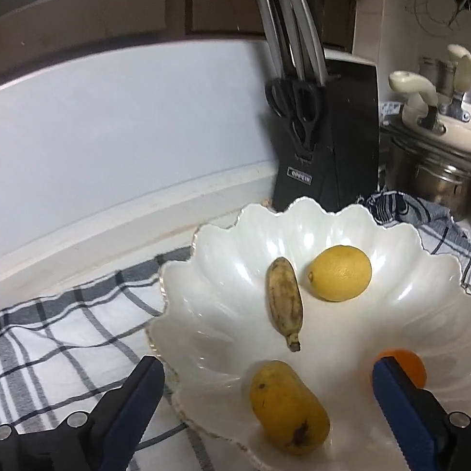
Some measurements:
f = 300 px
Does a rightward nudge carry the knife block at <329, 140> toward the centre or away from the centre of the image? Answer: away from the centre
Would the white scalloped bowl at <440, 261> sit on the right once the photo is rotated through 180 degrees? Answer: no
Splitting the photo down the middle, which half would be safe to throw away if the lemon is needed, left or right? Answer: left
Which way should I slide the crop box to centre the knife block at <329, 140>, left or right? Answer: right
